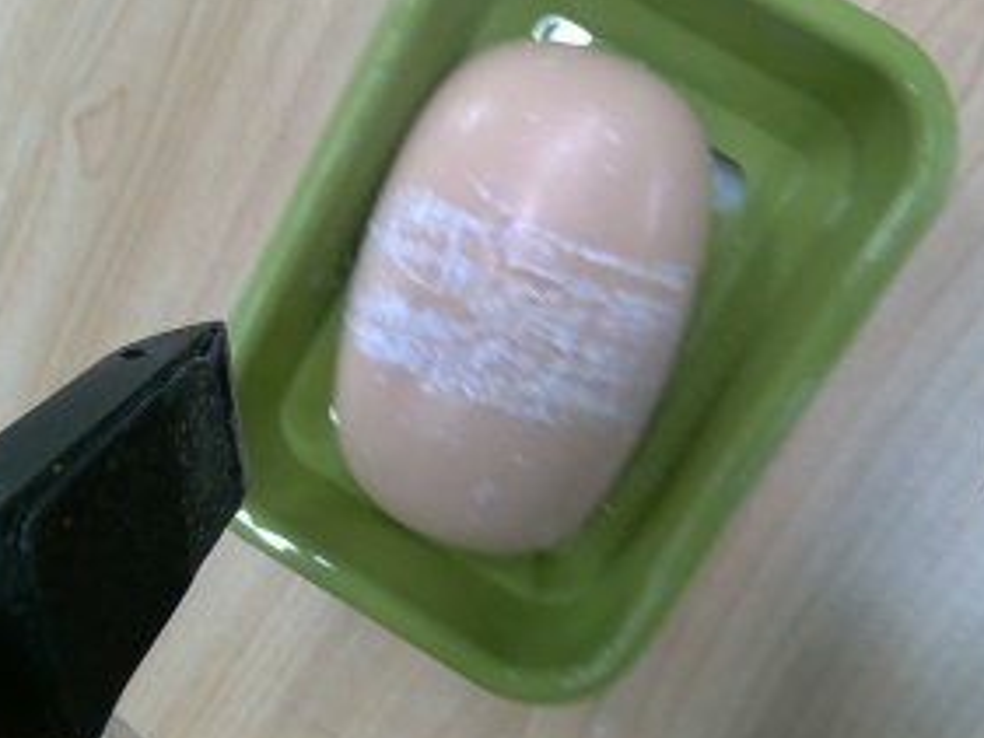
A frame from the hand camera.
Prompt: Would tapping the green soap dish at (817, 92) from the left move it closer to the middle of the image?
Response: no

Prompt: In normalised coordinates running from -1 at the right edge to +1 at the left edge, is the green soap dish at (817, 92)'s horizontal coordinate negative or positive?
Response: negative

